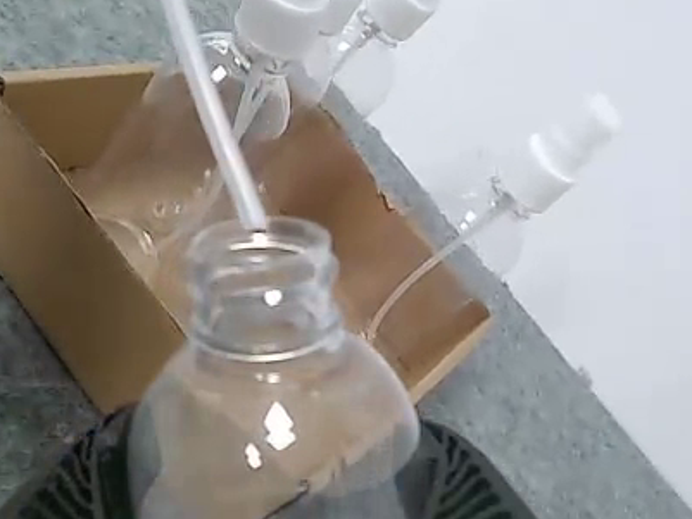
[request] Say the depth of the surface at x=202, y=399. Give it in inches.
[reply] 4.4
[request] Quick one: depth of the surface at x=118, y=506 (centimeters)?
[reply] 11.4
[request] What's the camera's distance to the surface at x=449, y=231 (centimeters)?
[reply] 29.9
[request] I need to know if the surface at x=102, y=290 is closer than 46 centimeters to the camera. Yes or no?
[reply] Yes.
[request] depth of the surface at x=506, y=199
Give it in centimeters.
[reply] 27.6
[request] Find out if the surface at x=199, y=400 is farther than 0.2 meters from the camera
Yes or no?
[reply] No.
